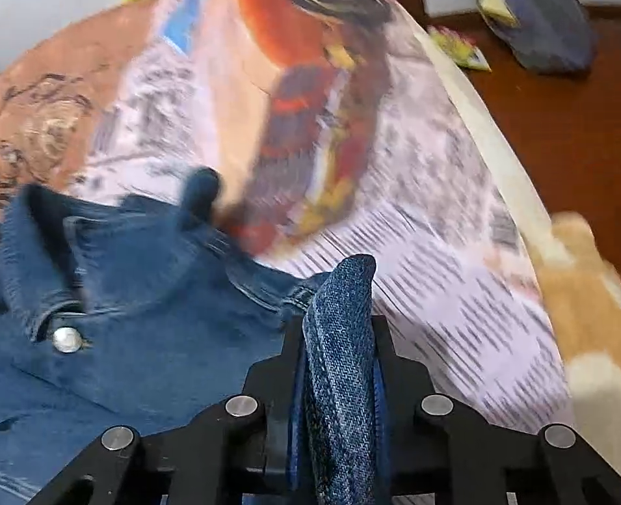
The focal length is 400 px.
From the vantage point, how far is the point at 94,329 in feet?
0.75

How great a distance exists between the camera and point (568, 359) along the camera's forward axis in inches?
6.80

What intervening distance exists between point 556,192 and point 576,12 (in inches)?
25.14

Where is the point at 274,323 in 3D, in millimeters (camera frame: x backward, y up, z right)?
(-203, -36, -18)

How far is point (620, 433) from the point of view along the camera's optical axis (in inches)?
5.75

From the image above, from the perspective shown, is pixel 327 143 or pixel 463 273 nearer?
pixel 463 273

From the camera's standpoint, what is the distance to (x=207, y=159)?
35.7cm

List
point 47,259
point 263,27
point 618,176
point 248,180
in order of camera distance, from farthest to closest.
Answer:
point 618,176
point 263,27
point 248,180
point 47,259

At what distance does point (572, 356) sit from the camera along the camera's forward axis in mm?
173

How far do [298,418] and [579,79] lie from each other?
132.6cm

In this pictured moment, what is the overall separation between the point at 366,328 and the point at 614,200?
3.138ft

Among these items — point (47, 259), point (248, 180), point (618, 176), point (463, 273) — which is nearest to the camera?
point (463, 273)

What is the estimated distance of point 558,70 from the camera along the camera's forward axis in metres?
0.95

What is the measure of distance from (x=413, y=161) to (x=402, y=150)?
1.8 centimetres

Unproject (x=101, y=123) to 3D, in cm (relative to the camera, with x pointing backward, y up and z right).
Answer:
(-37.6, 13.5, -22.8)

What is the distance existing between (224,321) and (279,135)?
20.4 centimetres

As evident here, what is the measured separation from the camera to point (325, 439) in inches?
3.41

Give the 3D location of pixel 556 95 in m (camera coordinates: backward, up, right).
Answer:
(-0.940, 0.450, 0.713)

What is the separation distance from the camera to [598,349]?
0.574 feet

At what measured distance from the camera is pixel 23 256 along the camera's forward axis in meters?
0.24

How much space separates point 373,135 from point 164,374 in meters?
0.24

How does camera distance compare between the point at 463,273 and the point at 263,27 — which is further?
the point at 263,27

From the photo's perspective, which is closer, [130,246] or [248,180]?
[130,246]
